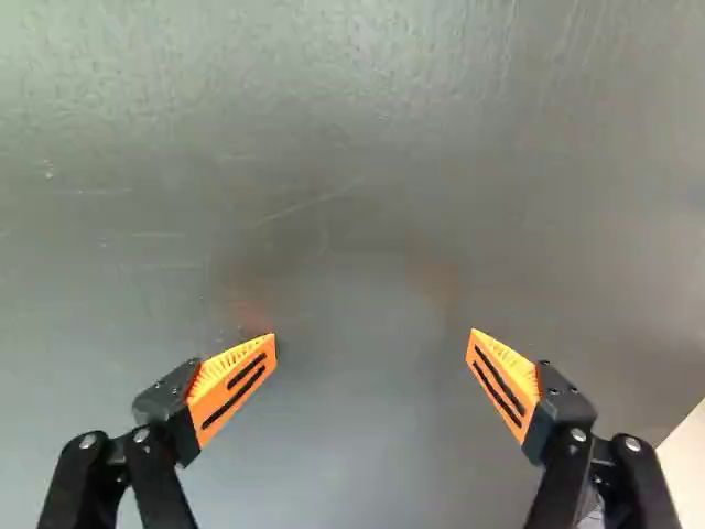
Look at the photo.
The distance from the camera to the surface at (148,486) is 3 inches.
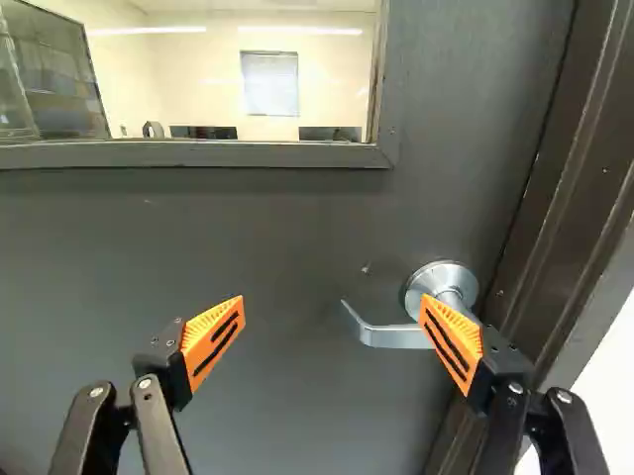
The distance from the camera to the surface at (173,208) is 9 inches.
